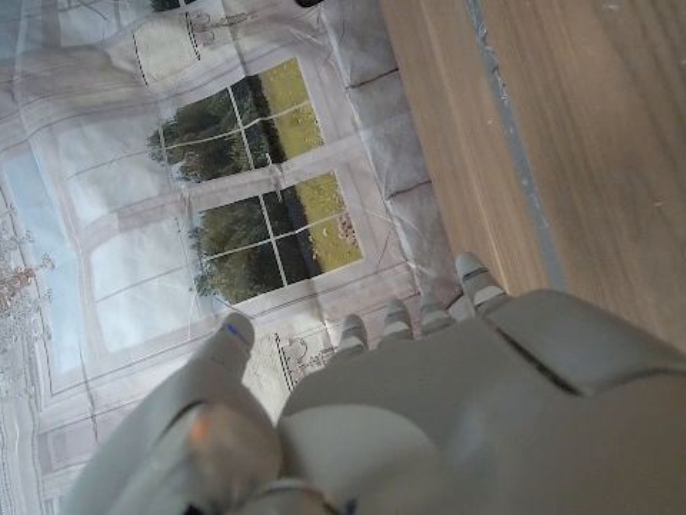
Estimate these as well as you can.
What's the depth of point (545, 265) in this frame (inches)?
Somewhere near 9.6in.
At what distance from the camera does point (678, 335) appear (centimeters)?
Depth: 14.8cm.
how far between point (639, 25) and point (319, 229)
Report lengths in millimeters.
Estimated: 406mm.
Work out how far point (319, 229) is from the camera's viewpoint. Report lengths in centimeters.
Maybe 50.2cm.
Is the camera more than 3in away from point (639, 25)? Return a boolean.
true
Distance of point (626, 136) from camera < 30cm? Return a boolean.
true
